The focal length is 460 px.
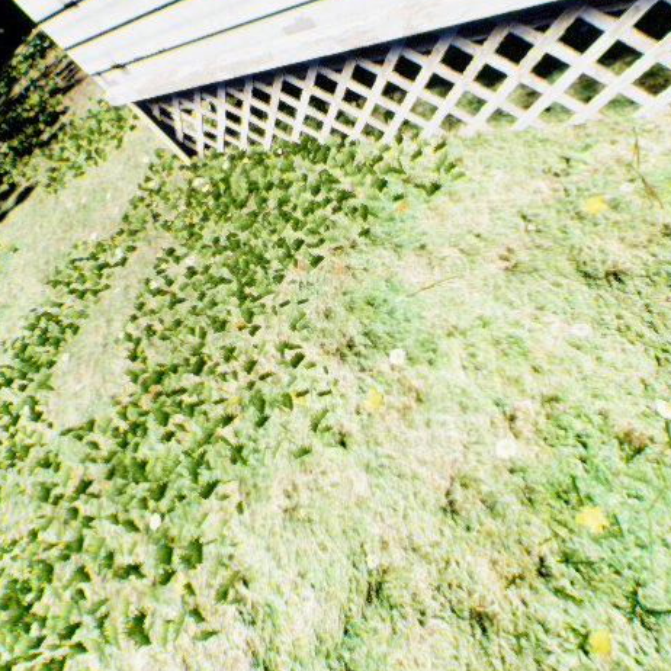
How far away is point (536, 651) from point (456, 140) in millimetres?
2661

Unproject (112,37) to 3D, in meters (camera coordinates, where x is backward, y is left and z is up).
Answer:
(-3.19, 1.63, 2.18)

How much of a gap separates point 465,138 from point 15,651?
13.0ft

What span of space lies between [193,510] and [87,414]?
1.39 meters

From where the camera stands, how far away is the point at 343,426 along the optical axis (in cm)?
237

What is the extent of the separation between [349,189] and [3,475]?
3384 mm

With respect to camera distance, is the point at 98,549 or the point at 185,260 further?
the point at 185,260

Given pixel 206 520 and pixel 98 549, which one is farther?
pixel 98 549

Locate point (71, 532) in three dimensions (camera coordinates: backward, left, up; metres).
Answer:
(-2.82, 1.58, -1.17)

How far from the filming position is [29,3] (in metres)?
3.19

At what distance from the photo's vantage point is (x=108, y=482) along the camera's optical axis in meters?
2.83

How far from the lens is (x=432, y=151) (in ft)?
9.87

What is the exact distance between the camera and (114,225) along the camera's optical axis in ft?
15.5

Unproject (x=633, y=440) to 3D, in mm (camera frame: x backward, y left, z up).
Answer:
(-1798, -1103, -382)

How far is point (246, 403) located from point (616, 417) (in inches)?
70.5

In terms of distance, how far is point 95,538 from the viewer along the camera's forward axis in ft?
8.67

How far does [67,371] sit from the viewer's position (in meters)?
3.78

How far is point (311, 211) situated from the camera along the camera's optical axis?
3.23 meters

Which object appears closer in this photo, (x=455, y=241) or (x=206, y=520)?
(x=206, y=520)

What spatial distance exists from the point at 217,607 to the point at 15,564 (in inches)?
62.2

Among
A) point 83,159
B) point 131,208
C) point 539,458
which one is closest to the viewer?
point 539,458

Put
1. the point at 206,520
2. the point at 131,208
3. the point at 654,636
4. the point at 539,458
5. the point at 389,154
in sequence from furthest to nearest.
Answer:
the point at 131,208 > the point at 389,154 > the point at 206,520 > the point at 539,458 > the point at 654,636

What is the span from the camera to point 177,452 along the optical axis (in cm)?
271
